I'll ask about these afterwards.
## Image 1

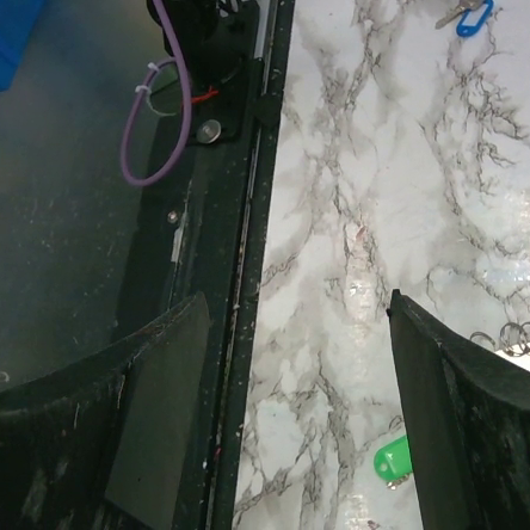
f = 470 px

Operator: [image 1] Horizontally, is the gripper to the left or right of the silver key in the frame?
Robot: Left.
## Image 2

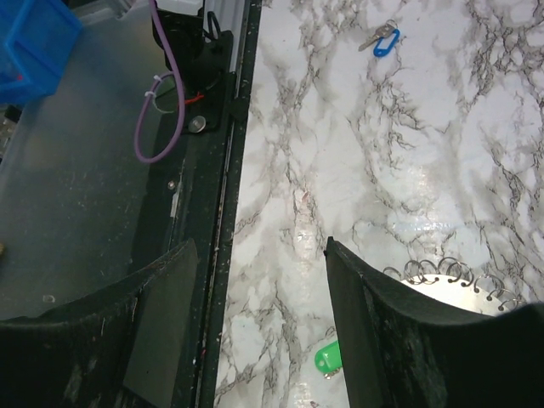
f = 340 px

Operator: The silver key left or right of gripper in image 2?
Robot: Right.
